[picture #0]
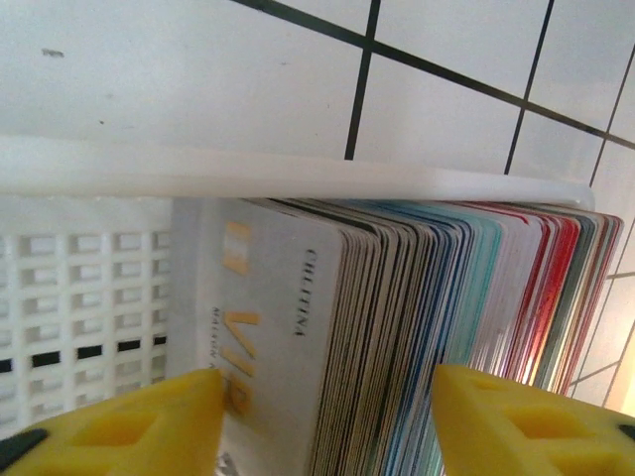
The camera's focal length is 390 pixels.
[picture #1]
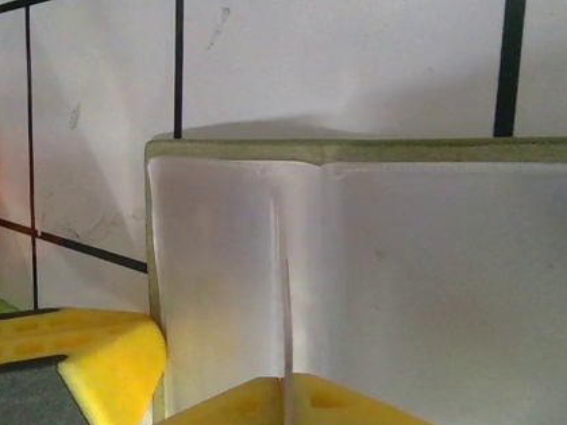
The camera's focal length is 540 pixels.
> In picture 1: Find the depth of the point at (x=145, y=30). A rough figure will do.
7 inches.
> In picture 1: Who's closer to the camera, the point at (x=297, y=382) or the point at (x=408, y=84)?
The point at (x=297, y=382).
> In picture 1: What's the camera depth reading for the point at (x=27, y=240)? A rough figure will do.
10 inches.
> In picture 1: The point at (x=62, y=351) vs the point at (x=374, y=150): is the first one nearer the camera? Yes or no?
No.
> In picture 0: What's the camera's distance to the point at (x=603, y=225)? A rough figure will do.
5 inches.
